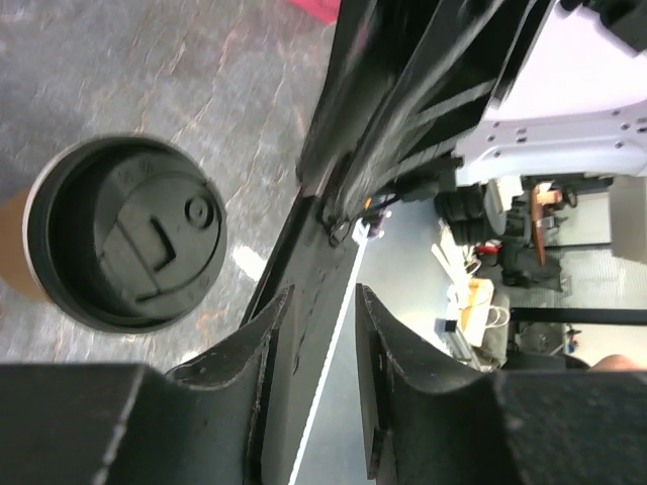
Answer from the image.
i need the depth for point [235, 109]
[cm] 36.6 cm
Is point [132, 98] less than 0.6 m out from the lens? yes
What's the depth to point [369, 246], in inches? 22.7 in
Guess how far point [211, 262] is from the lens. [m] 0.195 m
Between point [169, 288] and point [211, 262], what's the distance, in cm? 2.8 cm
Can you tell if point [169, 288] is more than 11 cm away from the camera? yes
